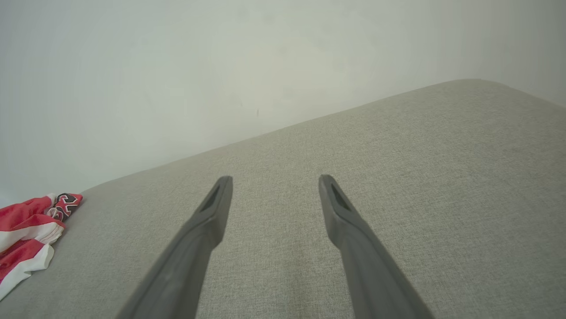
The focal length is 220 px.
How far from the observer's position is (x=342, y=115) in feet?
1.375

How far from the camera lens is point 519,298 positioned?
13.8 cm

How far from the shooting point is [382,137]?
31.2 cm

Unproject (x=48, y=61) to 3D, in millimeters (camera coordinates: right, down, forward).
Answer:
(-625, -310, 540)

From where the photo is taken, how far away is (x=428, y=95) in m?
0.388

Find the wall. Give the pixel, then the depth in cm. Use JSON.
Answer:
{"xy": [132, 89], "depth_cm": 57.8}

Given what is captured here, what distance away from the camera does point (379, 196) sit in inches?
9.17

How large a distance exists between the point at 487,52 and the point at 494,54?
0.018m

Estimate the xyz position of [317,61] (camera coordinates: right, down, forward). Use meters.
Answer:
(0.085, -0.283, 0.524)

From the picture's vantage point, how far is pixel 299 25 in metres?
0.483

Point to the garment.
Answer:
(24, 239)

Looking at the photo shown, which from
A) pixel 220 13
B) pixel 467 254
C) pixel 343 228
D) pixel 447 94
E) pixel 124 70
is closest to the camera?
pixel 343 228

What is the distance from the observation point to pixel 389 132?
1.038 ft

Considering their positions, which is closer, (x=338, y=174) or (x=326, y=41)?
(x=338, y=174)

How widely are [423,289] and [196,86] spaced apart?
0.619 meters

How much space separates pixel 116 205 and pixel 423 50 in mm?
747

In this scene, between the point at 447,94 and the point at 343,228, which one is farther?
the point at 447,94

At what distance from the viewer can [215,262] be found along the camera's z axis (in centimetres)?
23.6

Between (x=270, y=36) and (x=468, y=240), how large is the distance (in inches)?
20.90
